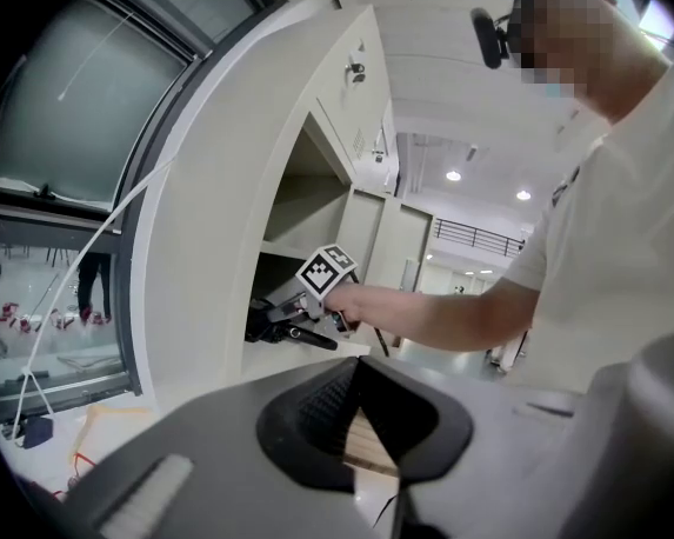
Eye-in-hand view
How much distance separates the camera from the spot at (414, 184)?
590.0 cm
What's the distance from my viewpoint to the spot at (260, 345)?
33.7 cm
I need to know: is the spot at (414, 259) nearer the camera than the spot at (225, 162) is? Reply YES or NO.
NO
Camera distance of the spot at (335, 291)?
30.8 cm
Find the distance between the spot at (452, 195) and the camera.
556.1 cm
